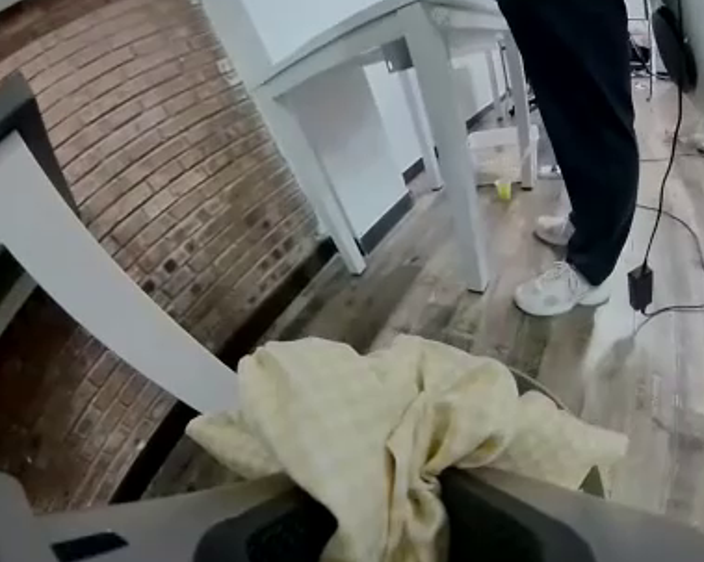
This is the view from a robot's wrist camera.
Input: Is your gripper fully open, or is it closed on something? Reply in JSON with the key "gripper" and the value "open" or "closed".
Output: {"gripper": "closed"}
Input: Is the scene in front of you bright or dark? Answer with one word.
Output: Bright
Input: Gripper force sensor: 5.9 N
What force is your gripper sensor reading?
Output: 5.9 N
Input: Which is nearer in depth, the spot at pixel [426, 466] or the spot at pixel [392, 325]?
Output: the spot at pixel [426, 466]
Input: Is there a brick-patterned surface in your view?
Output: Yes, there is.
